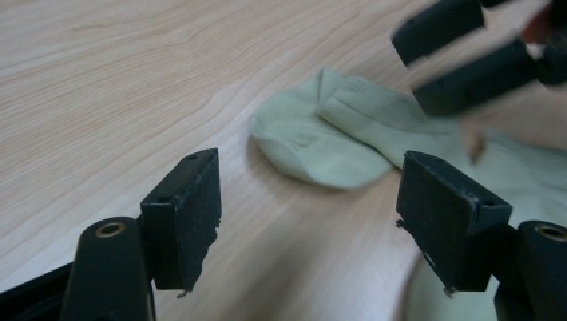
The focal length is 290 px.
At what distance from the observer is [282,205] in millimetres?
147

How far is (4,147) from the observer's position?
13.8cm

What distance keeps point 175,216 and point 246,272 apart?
7.3 cm

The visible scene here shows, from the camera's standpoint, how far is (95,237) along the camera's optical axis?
63 millimetres

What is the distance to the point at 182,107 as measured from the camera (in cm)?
16.7

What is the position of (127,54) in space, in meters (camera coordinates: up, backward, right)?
(0.067, -0.180, -0.098)

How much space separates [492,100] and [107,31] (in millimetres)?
221

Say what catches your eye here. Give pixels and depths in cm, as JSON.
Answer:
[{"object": "sock", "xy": [321, 141], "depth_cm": 17.0}]

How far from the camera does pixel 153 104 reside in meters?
0.165

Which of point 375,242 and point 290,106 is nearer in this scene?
point 375,242

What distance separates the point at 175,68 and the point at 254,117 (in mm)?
63

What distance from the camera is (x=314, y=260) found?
0.136 metres

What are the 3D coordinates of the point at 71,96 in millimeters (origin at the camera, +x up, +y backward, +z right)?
(35, -158, -116)

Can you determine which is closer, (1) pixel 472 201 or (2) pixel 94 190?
(1) pixel 472 201

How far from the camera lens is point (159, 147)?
0.151 metres

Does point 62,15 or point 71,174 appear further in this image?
point 62,15

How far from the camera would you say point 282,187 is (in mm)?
152

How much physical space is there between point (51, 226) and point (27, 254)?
1.3 centimetres
